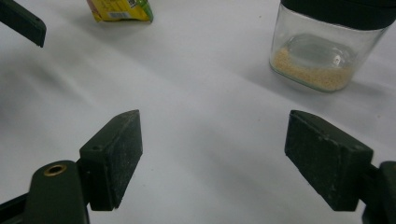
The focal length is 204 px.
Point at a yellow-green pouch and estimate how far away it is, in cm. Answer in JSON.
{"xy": [121, 10], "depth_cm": 26.7}
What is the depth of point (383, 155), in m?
0.14
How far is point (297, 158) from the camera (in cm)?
8.9
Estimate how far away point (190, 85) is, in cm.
21.2
